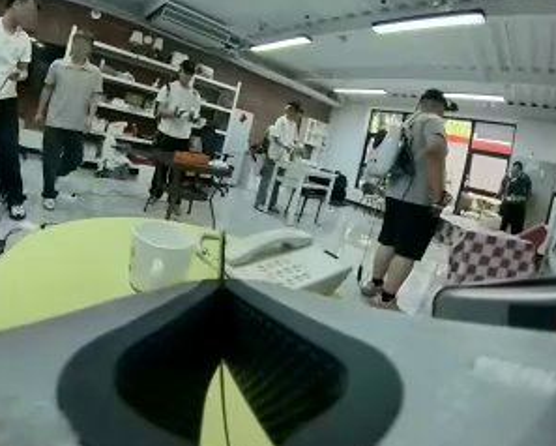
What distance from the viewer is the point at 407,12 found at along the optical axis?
247.7 cm

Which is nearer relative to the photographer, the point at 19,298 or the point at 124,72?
the point at 19,298

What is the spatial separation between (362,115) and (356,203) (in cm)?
165.8

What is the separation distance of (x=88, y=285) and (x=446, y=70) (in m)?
4.990

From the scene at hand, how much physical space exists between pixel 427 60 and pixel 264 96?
2952 mm

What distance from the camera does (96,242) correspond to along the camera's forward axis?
490 millimetres

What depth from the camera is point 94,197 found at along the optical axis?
2476mm

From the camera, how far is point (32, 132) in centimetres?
282.0

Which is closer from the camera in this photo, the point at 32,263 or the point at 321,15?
the point at 32,263

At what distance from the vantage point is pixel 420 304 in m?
2.389

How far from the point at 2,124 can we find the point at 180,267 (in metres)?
2.109

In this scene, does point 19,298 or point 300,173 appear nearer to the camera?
point 19,298

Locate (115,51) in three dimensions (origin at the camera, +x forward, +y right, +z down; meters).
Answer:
(2.827, -2.121, -2.198)

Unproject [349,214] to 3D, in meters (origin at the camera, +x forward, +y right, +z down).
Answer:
(5.292, 1.281, -0.127)

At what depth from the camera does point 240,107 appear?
4.913 metres

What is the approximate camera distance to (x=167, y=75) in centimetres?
374.3

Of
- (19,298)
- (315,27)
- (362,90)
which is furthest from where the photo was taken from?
(362,90)

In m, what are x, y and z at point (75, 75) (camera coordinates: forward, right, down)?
(1.639, -1.586, -1.095)

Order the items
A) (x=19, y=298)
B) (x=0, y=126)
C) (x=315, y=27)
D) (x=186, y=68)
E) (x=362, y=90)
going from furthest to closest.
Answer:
(x=362, y=90) > (x=315, y=27) > (x=186, y=68) > (x=0, y=126) > (x=19, y=298)

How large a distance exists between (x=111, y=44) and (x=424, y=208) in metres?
4.419

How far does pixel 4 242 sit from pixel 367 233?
13.701 feet

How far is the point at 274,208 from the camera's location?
4.216 m

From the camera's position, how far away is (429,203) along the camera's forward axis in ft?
5.933
